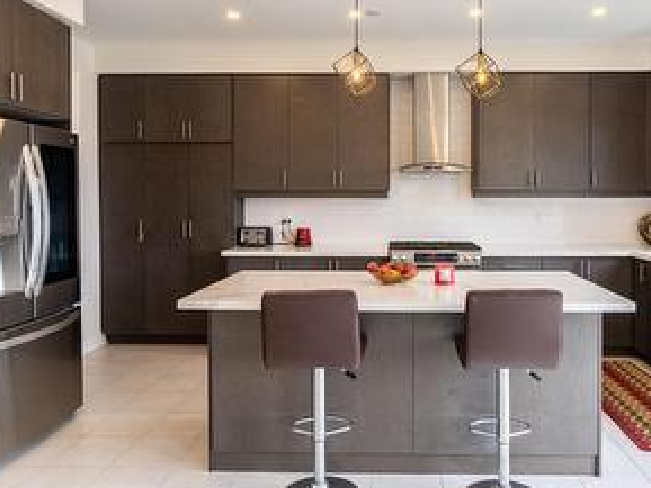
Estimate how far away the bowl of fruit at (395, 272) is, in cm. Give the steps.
Endpoints: (367, 272), (418, 269)
Actual span ≈ 26.8 cm
Span in the image = √((418 - 367)² + (272 - 269)²) = 51 px
Focal length ≈ 570 px
Distance = focal length × actual span / span in the image = 570 × 26.8 / 51 = 299.5 cm
